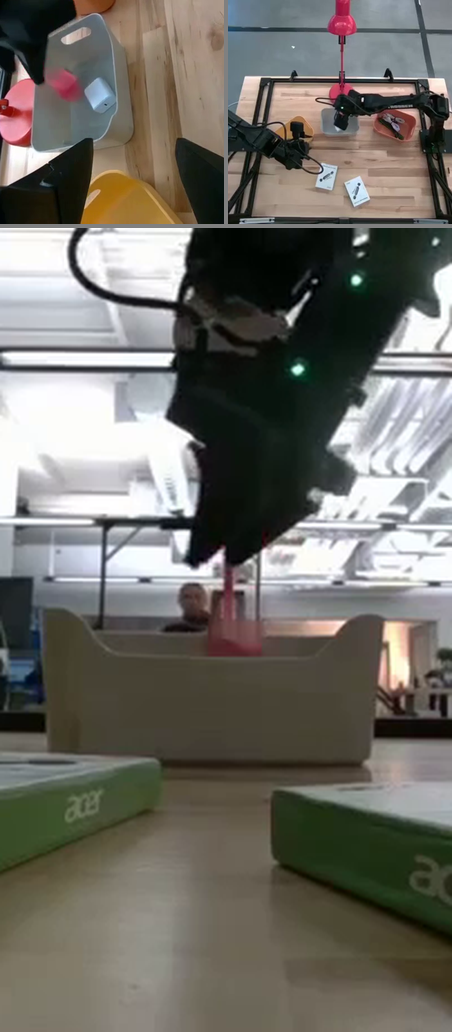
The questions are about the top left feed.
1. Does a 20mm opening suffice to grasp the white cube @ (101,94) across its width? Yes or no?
no
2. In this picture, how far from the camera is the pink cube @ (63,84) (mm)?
I'd say 383mm.
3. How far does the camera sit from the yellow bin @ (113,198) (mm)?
Maybe 275mm.
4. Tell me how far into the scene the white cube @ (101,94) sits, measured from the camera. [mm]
Looks like 327mm.
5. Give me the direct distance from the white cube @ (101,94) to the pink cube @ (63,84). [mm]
The distance is about 98mm.
